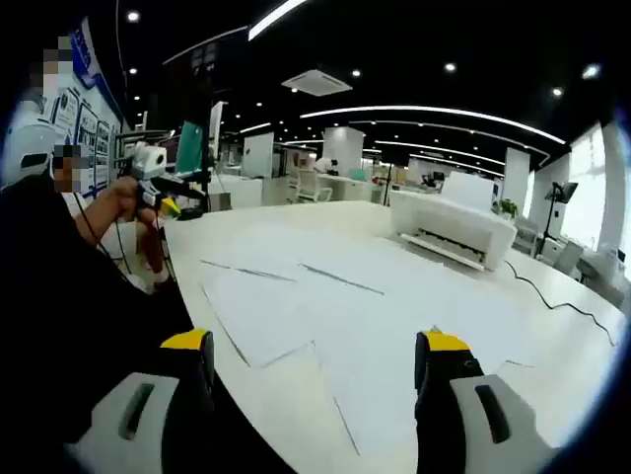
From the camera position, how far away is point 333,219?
78.1cm

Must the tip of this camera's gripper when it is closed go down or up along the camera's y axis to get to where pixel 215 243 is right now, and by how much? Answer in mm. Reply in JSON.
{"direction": "up", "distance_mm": 47}

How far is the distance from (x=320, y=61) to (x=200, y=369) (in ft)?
11.802

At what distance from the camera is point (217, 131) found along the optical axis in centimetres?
295.1

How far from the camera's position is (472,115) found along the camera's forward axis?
8.241ft

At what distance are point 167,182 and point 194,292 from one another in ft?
0.923

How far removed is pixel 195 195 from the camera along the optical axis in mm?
413

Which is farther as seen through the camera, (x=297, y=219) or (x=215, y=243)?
(x=297, y=219)

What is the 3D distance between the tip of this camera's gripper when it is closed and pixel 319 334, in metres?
0.119

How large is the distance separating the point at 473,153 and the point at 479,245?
20.028 feet

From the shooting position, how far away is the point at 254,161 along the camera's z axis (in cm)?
277.3

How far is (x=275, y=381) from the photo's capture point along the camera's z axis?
0.529 feet

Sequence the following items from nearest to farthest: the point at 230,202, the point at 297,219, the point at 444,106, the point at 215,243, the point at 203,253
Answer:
the point at 203,253, the point at 215,243, the point at 297,219, the point at 230,202, the point at 444,106

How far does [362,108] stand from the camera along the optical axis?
409.6cm

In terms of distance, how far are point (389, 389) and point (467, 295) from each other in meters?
0.289

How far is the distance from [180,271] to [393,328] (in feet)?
1.189

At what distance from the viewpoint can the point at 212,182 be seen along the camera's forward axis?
6.574ft

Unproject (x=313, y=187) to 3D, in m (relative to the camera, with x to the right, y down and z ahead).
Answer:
(-0.032, -0.970, 3.723)

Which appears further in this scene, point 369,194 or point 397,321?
point 369,194

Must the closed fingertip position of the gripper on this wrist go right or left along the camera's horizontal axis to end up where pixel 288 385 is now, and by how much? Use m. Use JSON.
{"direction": "left", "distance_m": 0.036}

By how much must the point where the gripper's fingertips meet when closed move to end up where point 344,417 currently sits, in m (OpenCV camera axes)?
(0.014, 0.097, 0.001)

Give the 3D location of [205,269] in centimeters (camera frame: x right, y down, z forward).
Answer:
(-20.0, 5.3, 34.0)

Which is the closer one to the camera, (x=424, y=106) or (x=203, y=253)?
(x=203, y=253)

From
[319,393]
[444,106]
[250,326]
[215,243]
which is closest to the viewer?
[319,393]

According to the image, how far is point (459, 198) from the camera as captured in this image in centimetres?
65.5

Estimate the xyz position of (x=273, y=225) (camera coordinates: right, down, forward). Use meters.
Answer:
(-0.127, -0.044, 0.629)

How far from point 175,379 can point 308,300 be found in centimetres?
24.8
